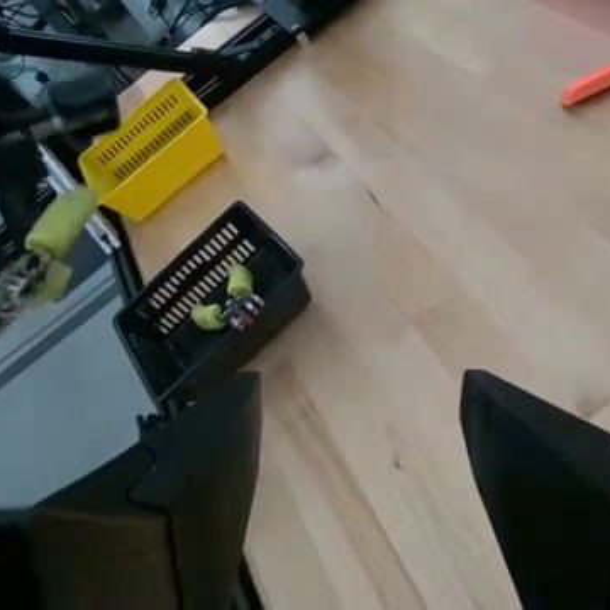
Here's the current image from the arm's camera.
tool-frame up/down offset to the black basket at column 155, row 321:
down 13.4 centimeters
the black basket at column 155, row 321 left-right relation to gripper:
left
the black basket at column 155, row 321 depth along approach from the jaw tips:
35.8 centimeters
